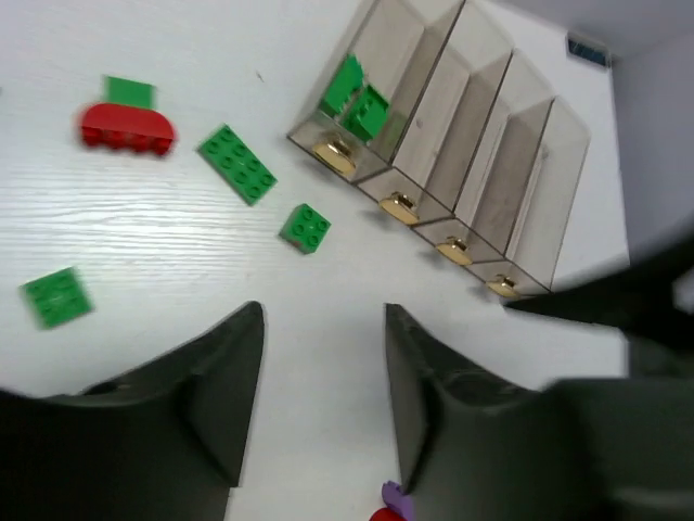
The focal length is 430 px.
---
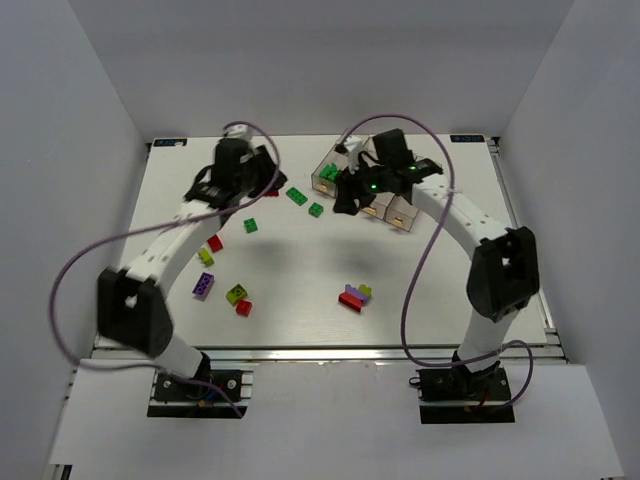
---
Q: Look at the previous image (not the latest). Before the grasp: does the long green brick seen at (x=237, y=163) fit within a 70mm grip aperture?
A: Yes.
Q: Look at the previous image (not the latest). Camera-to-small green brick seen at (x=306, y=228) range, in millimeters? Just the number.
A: 368
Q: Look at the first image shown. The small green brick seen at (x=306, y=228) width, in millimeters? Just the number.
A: 35
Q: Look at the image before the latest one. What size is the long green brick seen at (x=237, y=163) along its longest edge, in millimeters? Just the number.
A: 63
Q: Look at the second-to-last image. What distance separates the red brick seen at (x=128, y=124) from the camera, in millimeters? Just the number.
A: 293
